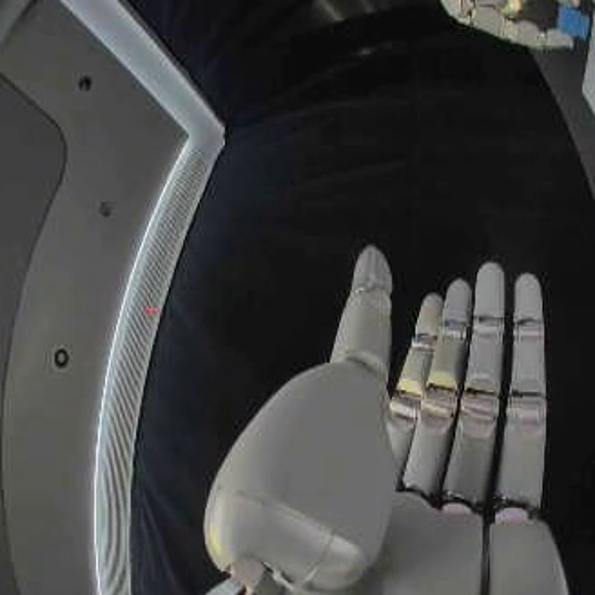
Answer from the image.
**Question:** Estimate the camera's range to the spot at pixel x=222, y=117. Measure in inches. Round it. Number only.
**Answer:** 70

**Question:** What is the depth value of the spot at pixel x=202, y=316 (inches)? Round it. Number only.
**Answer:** 46

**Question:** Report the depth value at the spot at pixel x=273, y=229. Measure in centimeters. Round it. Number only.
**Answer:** 104

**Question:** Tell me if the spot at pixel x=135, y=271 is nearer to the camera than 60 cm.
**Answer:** no

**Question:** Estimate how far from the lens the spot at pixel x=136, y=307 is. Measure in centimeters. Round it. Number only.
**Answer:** 151

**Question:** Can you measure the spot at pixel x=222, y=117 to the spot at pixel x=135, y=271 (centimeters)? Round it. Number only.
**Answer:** 112

